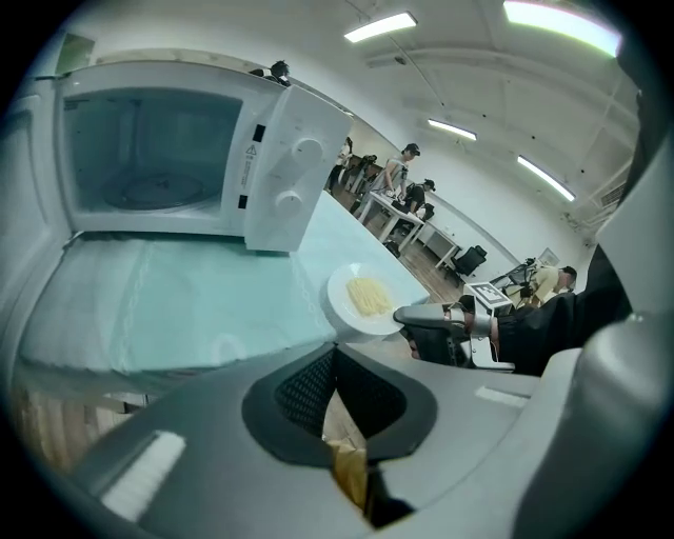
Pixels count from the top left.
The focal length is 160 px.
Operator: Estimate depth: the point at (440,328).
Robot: 20.4 cm.
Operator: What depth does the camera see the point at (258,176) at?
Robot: 18.2 cm.
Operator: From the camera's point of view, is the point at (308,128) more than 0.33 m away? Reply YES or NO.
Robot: NO.
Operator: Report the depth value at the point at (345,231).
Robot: 54.9 cm.
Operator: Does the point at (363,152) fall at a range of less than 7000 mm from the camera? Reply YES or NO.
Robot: YES.
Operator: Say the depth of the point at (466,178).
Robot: 329.5 cm.
